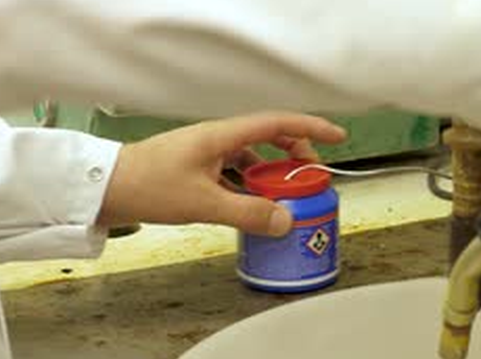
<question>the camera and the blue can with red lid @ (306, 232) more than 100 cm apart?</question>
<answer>Yes.</answer>
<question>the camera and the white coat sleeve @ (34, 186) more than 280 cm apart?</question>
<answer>No.</answer>
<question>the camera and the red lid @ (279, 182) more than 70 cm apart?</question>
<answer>Yes.</answer>
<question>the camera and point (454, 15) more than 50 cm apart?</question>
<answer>Yes.</answer>
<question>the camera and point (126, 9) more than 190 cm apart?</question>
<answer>No.</answer>
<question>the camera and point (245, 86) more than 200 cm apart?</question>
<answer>No.</answer>
